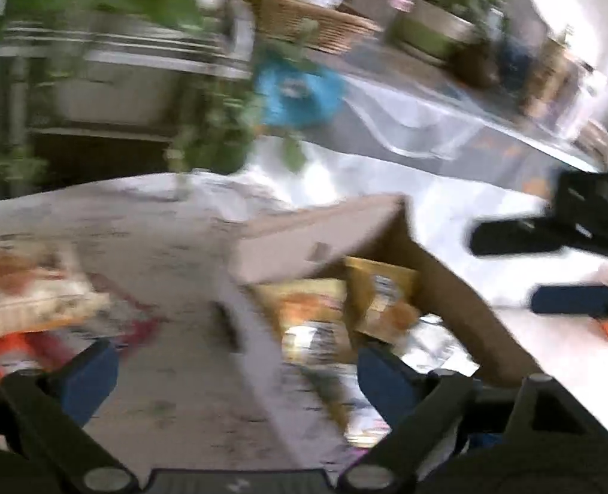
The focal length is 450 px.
Q1. Estimate the extra distance from the camera to pixel x=544, y=272 compared with pixel x=311, y=318.
A1. About 25.1 inches

Q2. Pixel x=228, y=286 is how far from the camera?
A2. About 11.4 inches

Q3. distance from camera to pixel x=45, y=144?
A3. About 24.9 inches

